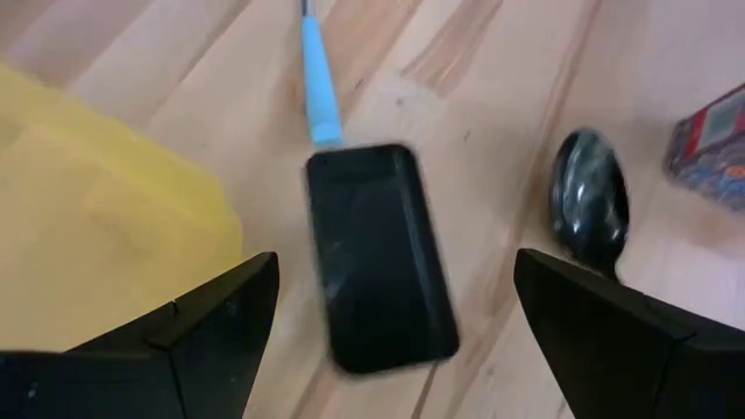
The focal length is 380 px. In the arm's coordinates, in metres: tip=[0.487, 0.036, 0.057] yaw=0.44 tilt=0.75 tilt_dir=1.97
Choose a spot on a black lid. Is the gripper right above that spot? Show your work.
Black lid: at (381, 253)
Where the gripper would land: (407, 272)
Gap right in the picture ≈ -0.009 m
Gap up in the picture ≈ 0.001 m
Picture right, in the arm's axes = (cos(yaw), sin(yaw)) = (cos(0.44), sin(0.44)) = (0.905, 0.426)
Picture up, in the arm's axes = (-sin(yaw), cos(yaw)) = (-0.426, 0.905)
Move = gap right × picture right + gap up × picture up = -0.009 × (0.905, 0.426) + 0.001 × (-0.426, 0.905) = (-0.009, -0.003) m
Goal = tip + move = (0.487, 0.036) + (-0.009, -0.003) = (0.478, 0.033) m
Distance to move = √((-0.009)² + (-0.003)²) = 0.009 m
Lined up (within 0.02 m)? 0.009 < 0.02, so yes
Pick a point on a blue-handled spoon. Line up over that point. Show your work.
Blue-handled spoon: at (317, 79)
Where the gripper would land: (407, 272)
Gap right in the picture ≈ -0.036 m
Gap up in the picture ≈ 0.107 m
Picture right, in the arm's axes = (cos(yaw), sin(yaw)) = (cos(0.44), sin(0.44)) = (0.905, 0.426)
Picture up, in the arm's axes = (-sin(yaw), cos(yaw)) = (-0.426, 0.905)
Move = gap right × picture right + gap up × picture up = -0.036 × (0.905, 0.426) + 0.107 × (-0.426, 0.905) = (-0.078, 0.081) m
Goal = tip + move = (0.487, 0.036) + (-0.078, 0.081) = (0.409, 0.117) m
Distance to move = √((-0.078)² + 0.081²) = 0.112 m
Lined up before moving (within 0.02 m)? 0.112 ≥ 0.02, so no
